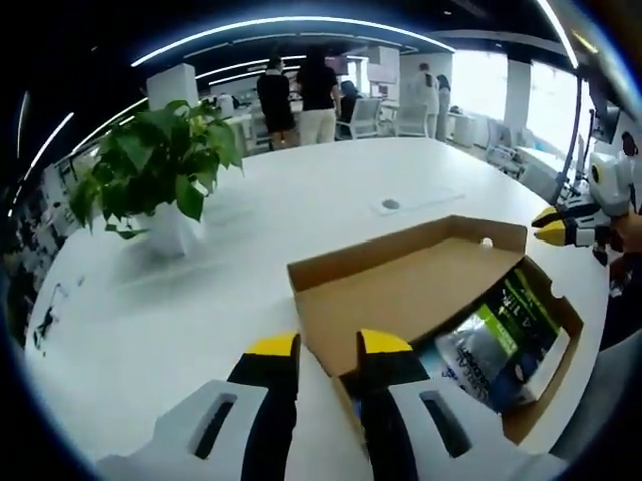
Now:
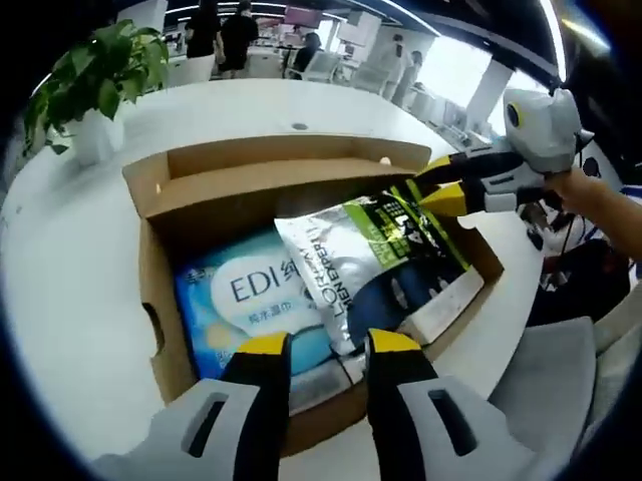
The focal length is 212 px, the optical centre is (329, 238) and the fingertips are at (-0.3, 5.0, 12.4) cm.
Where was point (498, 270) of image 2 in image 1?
[579, 324]
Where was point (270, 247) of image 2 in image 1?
[432, 361]
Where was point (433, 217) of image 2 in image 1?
[535, 297]
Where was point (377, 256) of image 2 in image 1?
[505, 349]
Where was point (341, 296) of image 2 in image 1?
[484, 385]
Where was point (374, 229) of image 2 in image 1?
[501, 327]
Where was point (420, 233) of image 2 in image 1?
[529, 317]
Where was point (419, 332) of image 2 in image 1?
[529, 393]
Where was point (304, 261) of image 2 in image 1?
[459, 368]
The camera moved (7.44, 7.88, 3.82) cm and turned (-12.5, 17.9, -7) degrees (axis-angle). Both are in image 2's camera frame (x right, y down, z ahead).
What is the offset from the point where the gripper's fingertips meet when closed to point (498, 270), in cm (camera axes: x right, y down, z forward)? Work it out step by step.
Same point in image 1: (579, 324)
Lens distortion: too large to triangulate
Depth by eye ≈ 17.5 cm
Right of the camera ≈ 18.4 cm
Down from the camera ≈ 3.4 cm
From the fingertips = (right, down, depth) - fingertips = (18.4, 3.4, 17.5) - (-0.3, 5.0, 12.4) = (18.7, -1.6, 5.1) cm
Between the fingers? no
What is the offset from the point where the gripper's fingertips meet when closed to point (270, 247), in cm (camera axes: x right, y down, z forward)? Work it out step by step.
Same point in image 1: (432, 361)
Lens distortion: too large to triangulate
Depth by eye ≈ 16.3 cm
Right of the camera = (x - centre x) × depth / focal length = (270 - 329) × 16.3 / 212 = -4.5 cm
Down from the camera = (y - centre y) × depth / focal length = (247 - 238) × 16.3 / 212 = 0.7 cm
From the fingertips = (right, down, depth) - fingertips = (-4.5, 0.7, 16.3) - (-0.3, 5.0, 12.4) = (-4.2, -4.3, 3.9) cm
Between the fingers? no
